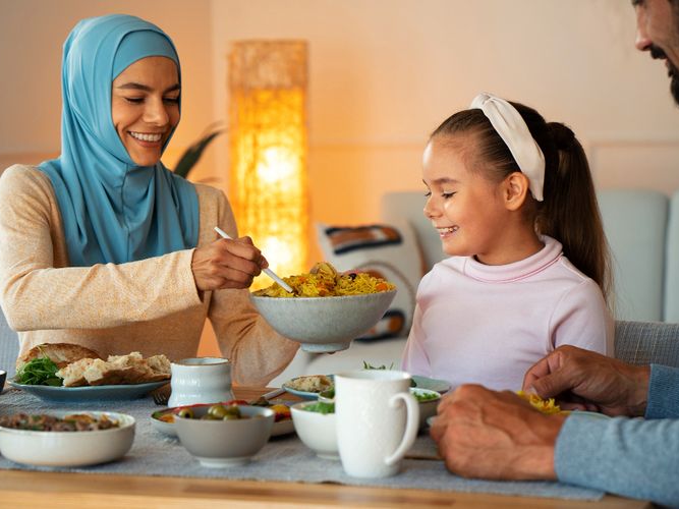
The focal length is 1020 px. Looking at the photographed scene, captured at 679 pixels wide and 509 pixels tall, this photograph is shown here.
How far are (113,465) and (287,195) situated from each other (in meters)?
3.49

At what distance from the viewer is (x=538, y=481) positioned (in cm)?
121

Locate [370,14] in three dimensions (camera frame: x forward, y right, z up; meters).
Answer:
(5.08, 0.15, 1.19)

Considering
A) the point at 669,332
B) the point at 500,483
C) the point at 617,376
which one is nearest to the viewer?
the point at 500,483

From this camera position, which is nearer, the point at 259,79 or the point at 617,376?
the point at 617,376

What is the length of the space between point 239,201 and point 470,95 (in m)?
1.23

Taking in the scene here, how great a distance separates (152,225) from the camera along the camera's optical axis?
2.40m

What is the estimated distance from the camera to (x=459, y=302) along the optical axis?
202 centimetres

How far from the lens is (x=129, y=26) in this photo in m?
2.24

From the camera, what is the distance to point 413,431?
120 centimetres

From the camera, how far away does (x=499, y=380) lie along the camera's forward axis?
6.25 ft

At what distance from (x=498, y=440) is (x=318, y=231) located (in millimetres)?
3012

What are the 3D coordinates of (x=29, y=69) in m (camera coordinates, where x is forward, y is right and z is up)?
(4.15, -1.26, 0.75)

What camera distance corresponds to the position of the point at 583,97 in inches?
187

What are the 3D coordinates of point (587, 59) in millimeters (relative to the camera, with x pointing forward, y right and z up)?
(4750, 1153, 905)

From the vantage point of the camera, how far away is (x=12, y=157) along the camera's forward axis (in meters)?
4.10

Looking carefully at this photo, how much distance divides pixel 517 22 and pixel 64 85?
297 cm

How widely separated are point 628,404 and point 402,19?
372 centimetres

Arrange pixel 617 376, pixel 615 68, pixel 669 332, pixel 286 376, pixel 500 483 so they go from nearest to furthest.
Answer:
pixel 500 483
pixel 617 376
pixel 669 332
pixel 286 376
pixel 615 68

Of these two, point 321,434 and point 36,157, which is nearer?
point 321,434

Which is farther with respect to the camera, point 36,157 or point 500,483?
point 36,157

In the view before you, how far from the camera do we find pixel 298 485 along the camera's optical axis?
3.93ft

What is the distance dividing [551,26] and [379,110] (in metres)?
0.93
